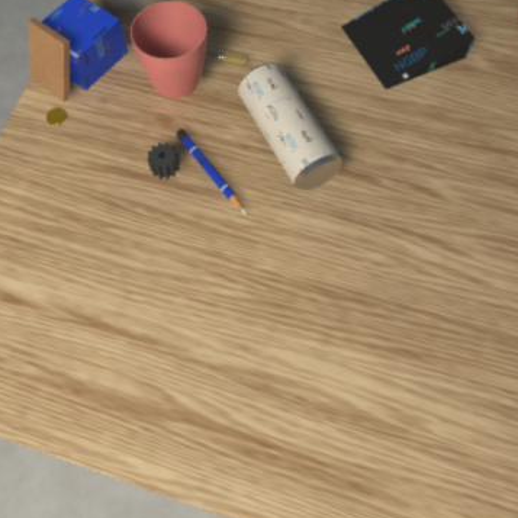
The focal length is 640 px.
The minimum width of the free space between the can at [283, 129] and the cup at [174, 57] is 0.045m.
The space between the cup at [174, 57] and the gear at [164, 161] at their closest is 0.067m.
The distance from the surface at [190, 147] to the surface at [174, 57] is 0.124m.
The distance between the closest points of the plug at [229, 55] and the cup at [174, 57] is 0.026m.
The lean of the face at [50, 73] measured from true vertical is 20 deg.
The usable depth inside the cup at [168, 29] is 0.072m.
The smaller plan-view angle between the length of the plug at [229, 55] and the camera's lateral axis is 15 deg.
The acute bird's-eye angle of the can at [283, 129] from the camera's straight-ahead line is 29 deg.
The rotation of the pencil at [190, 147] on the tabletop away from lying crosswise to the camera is 54 deg.
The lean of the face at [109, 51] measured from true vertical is 0 deg.
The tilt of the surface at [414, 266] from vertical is 90 deg.
